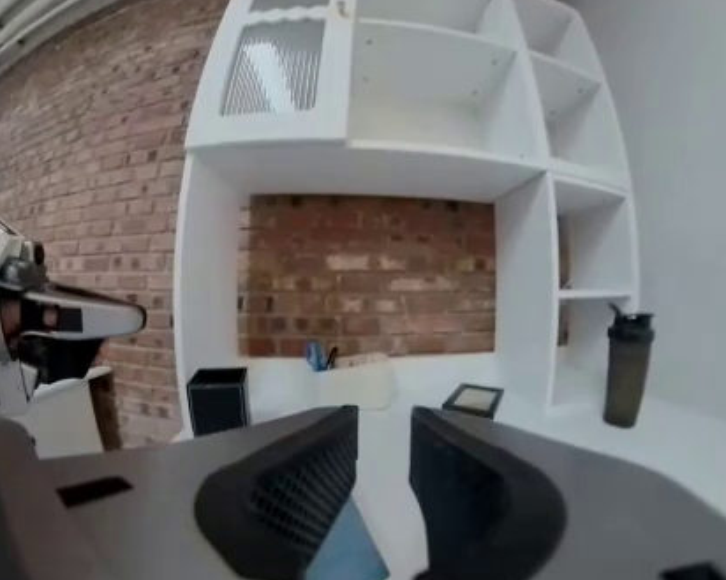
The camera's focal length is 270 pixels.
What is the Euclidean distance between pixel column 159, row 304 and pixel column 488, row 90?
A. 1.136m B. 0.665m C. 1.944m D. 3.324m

A

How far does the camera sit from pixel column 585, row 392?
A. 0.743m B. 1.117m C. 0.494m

C

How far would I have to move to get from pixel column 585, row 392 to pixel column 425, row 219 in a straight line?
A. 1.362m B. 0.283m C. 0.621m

C

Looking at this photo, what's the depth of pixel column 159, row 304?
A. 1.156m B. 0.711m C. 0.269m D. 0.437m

B

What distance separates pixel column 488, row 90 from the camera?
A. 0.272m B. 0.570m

B

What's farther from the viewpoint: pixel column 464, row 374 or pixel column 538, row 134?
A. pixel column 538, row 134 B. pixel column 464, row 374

B

